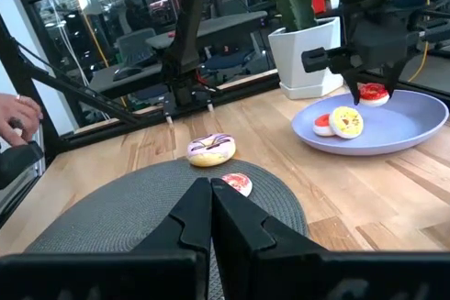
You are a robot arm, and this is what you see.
### Let me know if the donut at x=212, y=148 or the lavender plate at x=406, y=120 is nearer to the fingertips.
Options: the lavender plate | the donut
the donut

